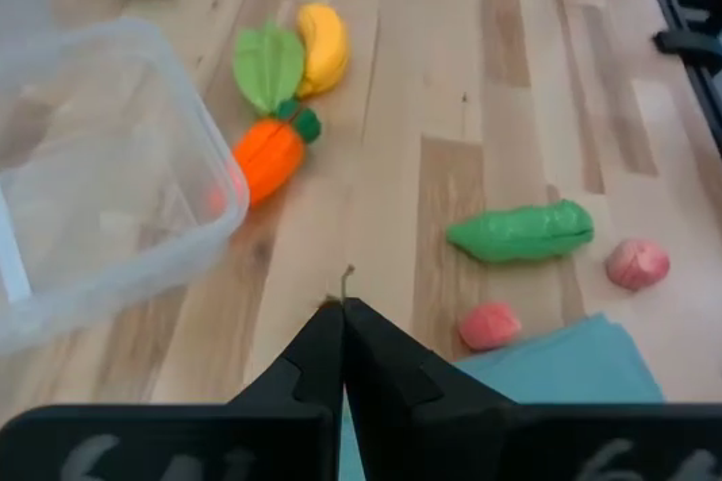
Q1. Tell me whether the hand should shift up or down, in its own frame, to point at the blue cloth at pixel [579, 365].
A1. Down.

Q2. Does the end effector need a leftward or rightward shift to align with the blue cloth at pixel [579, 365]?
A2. Right.

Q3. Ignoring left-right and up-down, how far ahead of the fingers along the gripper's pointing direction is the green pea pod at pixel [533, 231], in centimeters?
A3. About 14.8 cm.

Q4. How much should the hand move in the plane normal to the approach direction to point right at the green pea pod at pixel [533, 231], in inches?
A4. Right by 5.0 in and down by 1.0 in.

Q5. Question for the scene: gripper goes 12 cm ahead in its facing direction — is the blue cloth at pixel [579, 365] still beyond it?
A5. Nope.

